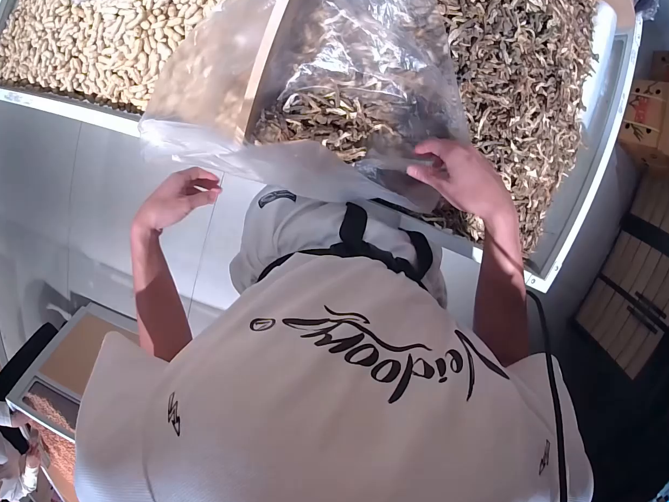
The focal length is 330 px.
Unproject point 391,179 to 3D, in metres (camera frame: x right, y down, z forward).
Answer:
(0.106, -0.131, 0.599)

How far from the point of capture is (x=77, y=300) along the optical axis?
169.6cm

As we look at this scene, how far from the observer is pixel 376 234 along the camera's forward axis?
439 mm

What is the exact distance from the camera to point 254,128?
1.582 feet

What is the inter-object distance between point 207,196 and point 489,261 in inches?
15.72

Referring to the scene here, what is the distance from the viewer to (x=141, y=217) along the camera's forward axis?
0.386 meters

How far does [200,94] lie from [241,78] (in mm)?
83

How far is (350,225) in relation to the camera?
0.425 meters

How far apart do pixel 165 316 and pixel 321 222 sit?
0.815ft

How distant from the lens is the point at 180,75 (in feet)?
1.586

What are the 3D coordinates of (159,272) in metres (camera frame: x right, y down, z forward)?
(-0.238, 0.029, 0.409)

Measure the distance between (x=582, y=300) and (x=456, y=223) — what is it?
2.083 m

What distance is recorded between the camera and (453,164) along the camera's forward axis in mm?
362

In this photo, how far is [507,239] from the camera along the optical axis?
352 millimetres

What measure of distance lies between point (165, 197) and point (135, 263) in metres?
0.099

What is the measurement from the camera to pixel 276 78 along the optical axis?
17.98 inches

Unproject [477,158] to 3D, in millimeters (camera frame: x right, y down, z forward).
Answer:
(171, -110, 360)
